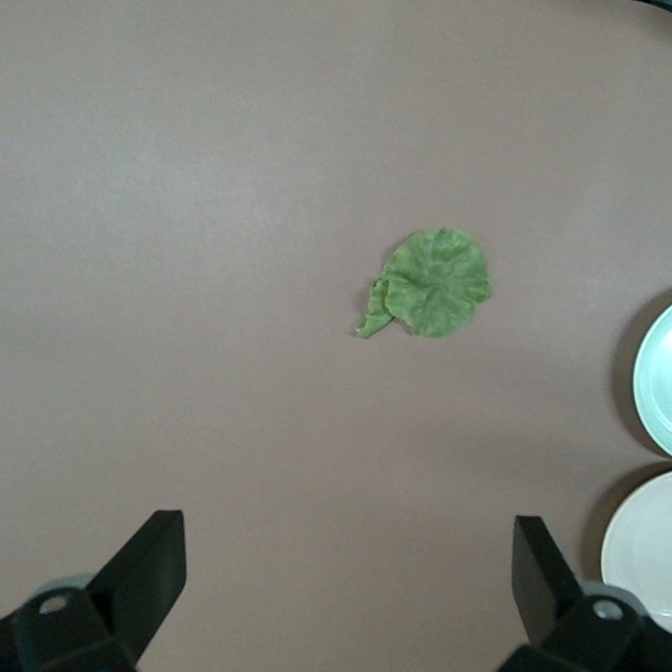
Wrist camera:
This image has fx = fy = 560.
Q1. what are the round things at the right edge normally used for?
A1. serving or holding food

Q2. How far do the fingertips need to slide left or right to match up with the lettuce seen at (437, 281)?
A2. 6 centimetres right

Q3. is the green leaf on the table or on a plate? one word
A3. table

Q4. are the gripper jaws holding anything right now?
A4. no, they're empty

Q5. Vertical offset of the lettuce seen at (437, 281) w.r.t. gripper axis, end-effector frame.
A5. 8 centimetres up

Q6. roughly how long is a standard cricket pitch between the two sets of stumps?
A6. It's about 20 metres, or 22 yards.

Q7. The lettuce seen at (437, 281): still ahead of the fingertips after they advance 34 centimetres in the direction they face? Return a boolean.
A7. true

